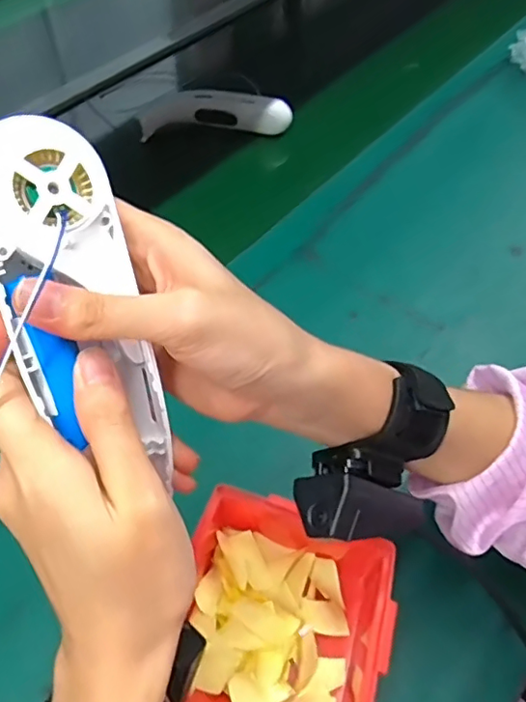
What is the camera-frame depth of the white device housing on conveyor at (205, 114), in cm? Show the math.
Opposite edges: (136, 118), (292, 111)
Physical size parallel to the image plane ≈ 20.7 cm
Size in pixels = √((292 − 136)² + (118 − 111)²) = 156 px
Focal length ≈ 550 px
Distance from the camera = focal length × physical size / size in pixels = 550 × 20.7 / 156 = 73.0 cm
